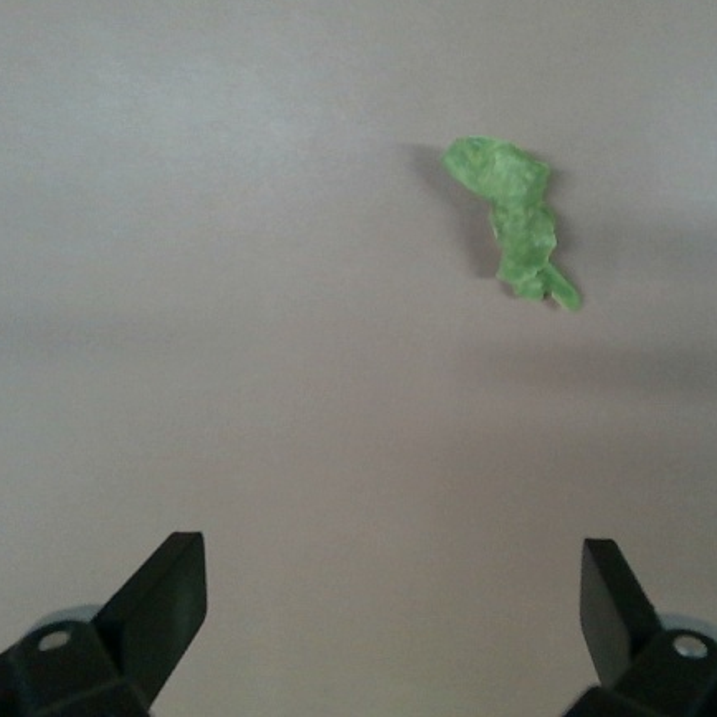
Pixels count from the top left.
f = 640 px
- To center the wrinkly green lettuce on the gripper's axis, what sideways and vertical motion is required? Use cm. Leave out the unit. Positive means right and up.
= 6.3, 10.9
- What's the along-axis gap between the gripper tips and the wrinkly green lettuce? Use cm. Leave out the unit.
= 26.4
